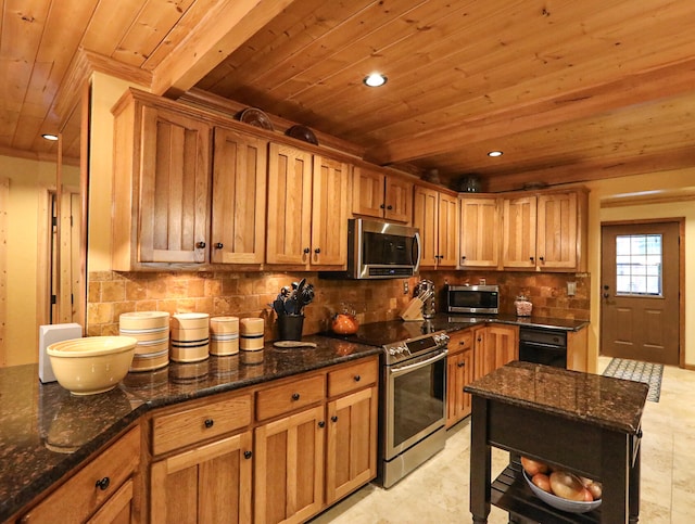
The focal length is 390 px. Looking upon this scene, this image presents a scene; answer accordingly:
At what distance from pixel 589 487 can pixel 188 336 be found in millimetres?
1965

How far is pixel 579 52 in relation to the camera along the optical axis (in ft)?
6.57

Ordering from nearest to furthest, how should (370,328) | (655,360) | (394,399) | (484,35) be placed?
(484,35)
(394,399)
(370,328)
(655,360)

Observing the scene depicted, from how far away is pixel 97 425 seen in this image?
50.8 inches

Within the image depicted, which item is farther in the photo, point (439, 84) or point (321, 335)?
point (321, 335)

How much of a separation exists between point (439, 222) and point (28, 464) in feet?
11.6

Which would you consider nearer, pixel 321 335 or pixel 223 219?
pixel 223 219

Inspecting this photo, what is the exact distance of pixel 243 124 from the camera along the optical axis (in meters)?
2.25

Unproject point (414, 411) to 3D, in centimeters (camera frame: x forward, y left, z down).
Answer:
(279, -47, 106)

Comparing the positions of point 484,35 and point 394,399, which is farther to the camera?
point 394,399

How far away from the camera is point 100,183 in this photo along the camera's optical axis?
206cm

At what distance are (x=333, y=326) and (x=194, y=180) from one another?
1.47m

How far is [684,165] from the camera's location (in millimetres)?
3586

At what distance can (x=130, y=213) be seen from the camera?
1890mm

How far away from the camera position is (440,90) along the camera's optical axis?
7.96 feet

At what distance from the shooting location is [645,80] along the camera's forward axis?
2.19 meters

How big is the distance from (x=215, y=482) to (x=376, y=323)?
2.03 m

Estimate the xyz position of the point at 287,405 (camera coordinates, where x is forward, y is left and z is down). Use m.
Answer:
(2.01, 0.31, 0.73)

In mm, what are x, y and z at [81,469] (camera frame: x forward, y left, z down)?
(1172, 790, 617)

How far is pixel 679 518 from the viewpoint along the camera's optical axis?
2.33 meters

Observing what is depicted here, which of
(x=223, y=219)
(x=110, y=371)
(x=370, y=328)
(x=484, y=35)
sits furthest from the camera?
(x=370, y=328)

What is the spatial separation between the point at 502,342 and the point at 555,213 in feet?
4.73

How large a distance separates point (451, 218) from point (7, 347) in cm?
441
